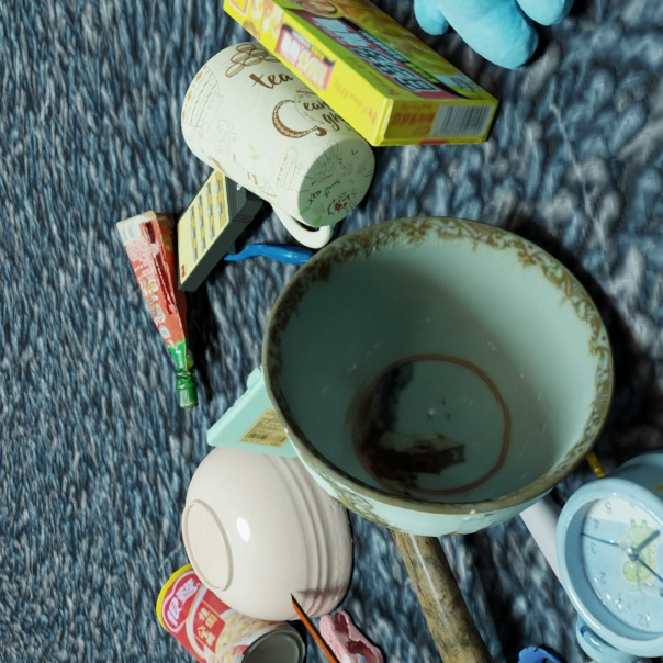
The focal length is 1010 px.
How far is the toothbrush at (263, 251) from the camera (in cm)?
69.2
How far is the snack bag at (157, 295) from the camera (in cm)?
79.6
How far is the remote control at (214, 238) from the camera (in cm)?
72.2
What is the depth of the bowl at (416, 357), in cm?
49.3
